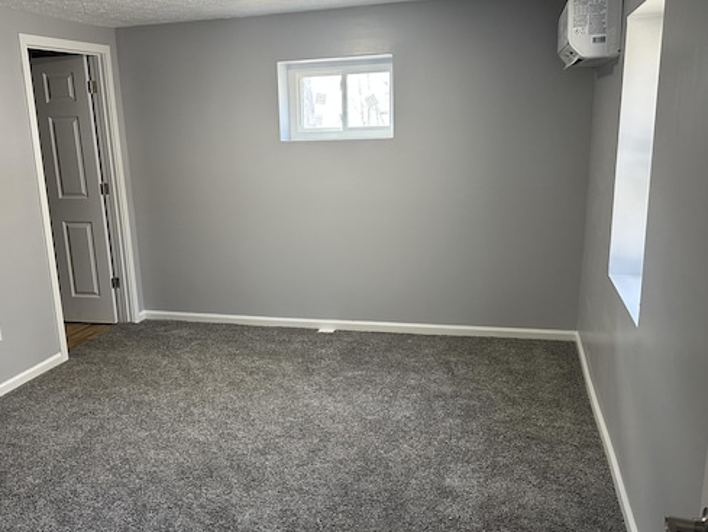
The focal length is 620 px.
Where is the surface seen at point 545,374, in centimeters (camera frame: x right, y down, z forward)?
(116, 66, 387)

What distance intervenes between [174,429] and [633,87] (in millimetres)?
2773

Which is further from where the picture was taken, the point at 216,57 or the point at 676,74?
the point at 216,57

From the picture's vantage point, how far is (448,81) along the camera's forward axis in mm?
4228

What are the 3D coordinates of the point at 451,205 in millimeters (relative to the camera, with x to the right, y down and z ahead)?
(669, -421, 4389)

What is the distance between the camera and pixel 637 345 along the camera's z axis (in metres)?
2.30

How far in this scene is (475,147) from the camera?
4276 mm

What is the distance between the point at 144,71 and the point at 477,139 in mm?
2529

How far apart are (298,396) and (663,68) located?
96.1 inches

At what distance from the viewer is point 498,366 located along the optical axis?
4.01 meters

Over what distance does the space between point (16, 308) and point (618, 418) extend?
3409mm

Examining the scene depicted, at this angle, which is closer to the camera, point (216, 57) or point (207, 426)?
point (207, 426)

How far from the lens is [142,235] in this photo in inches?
196

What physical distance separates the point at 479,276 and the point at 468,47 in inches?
60.7

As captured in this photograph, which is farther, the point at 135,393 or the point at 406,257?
the point at 406,257

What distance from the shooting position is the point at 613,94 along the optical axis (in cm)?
326

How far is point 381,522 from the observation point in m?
2.43

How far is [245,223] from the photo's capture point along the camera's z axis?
15.6 feet

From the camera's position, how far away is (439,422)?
3.26m

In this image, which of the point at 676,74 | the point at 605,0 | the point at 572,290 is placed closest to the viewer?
the point at 676,74

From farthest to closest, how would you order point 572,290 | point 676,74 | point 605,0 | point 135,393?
point 572,290
point 135,393
point 605,0
point 676,74

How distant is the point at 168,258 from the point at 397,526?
325 centimetres

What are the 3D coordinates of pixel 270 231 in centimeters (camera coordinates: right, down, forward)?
(-64, -26, 472)
